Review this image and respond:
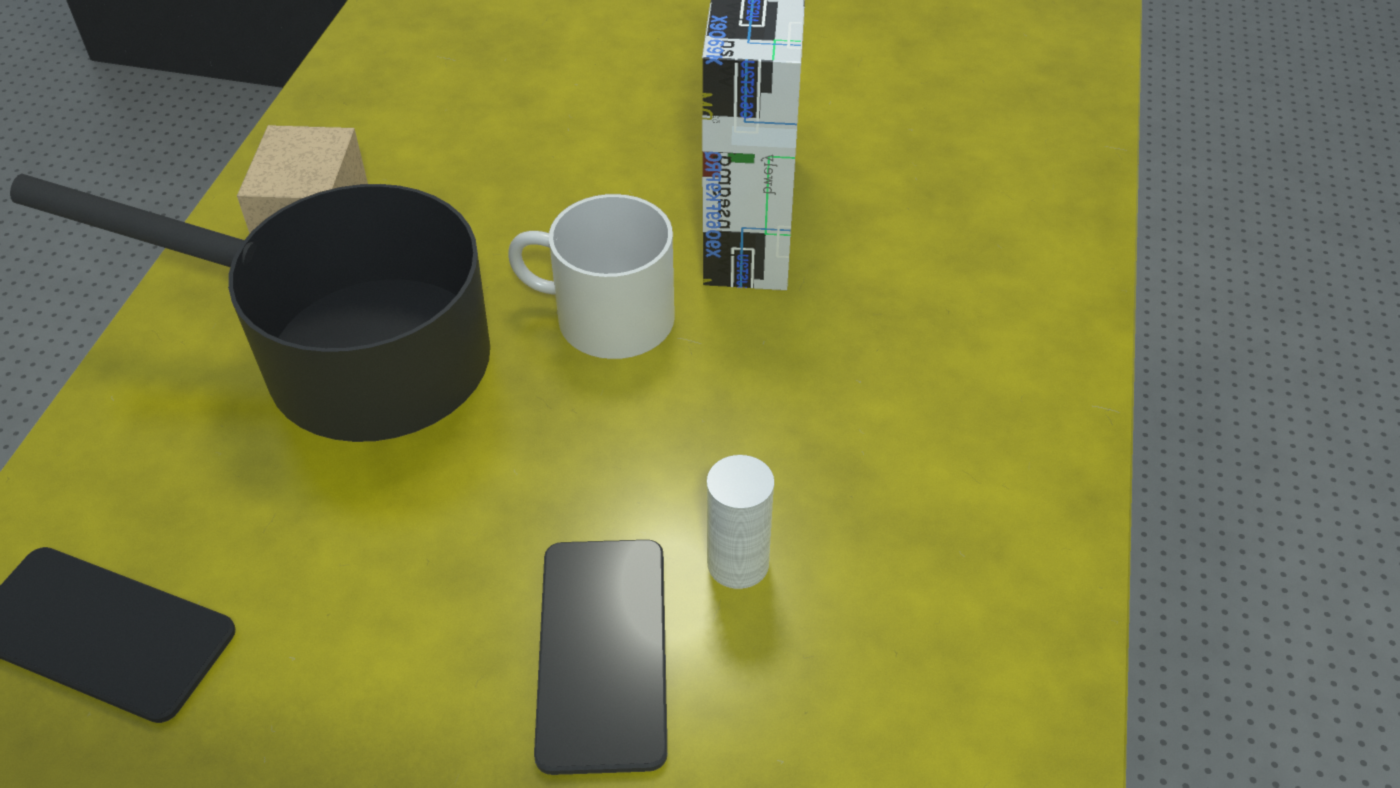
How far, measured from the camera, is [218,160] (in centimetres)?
219.8

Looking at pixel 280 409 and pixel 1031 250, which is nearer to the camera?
pixel 280 409

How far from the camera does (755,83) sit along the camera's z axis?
2.948 feet

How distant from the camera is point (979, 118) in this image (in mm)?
1184

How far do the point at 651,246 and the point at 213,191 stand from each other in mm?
393

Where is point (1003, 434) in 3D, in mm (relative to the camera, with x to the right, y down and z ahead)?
(214, 29, 941)

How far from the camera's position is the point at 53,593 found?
84.7cm

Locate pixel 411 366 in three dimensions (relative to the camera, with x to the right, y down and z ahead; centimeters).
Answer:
(-19.4, -1.9, 89.8)

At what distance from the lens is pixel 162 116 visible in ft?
7.475

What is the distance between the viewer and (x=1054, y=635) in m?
0.833

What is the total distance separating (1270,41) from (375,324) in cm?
198.3

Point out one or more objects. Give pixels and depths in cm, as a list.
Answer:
- pot (336, 298): 103.0 cm
- mug (607, 300): 94.7 cm

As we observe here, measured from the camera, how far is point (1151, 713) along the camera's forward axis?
1.523 meters

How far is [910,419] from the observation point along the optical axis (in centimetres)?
95.1

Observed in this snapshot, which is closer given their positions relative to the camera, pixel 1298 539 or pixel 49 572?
pixel 49 572

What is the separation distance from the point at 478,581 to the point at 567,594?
0.202 feet

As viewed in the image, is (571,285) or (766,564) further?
(571,285)

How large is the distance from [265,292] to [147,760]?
34.7 centimetres
